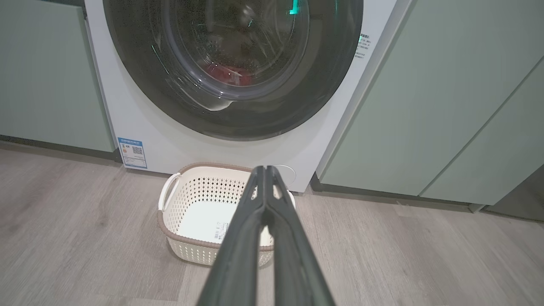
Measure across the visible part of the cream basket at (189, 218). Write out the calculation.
Real size ≈ 23.9 cm
Edges: (175, 254), (213, 163)
Size in pixels = √((213 − 175)² + (254 − 163)²) = 99 px
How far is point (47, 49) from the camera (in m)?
0.43
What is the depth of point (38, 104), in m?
0.52
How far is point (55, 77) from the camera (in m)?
0.47
